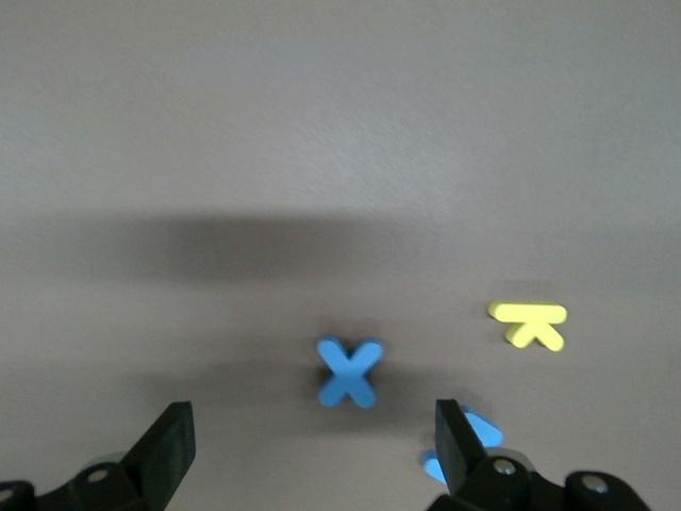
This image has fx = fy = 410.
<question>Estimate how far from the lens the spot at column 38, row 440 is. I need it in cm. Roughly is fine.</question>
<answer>It's about 19 centimetres away.</answer>
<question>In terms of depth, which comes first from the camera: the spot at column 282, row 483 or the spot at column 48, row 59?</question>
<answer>Pretty sure it's the spot at column 48, row 59.</answer>
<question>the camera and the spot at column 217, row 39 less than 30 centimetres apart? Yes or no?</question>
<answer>Yes.</answer>
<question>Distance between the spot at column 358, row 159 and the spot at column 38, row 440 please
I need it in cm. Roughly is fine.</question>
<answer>Just about 20 centimetres.</answer>
